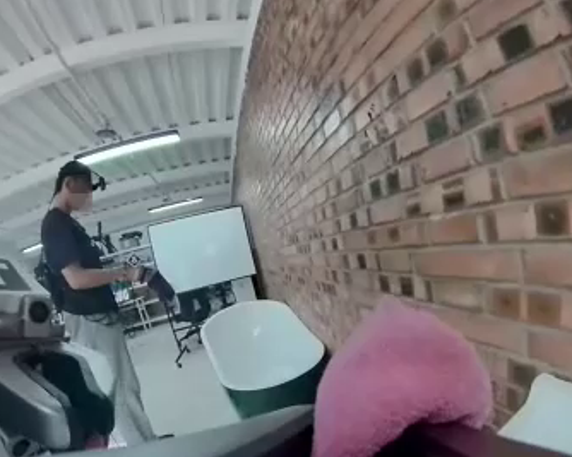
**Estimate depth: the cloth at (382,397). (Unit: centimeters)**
5.8 cm.

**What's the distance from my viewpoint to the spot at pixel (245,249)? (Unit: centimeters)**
331.2 cm.

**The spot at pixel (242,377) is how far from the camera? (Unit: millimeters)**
1150 mm.

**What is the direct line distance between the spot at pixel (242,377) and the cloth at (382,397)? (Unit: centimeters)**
130.8 cm.

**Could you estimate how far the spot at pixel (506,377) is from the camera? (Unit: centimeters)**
28.0 cm.

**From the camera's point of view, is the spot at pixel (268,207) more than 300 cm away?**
No.

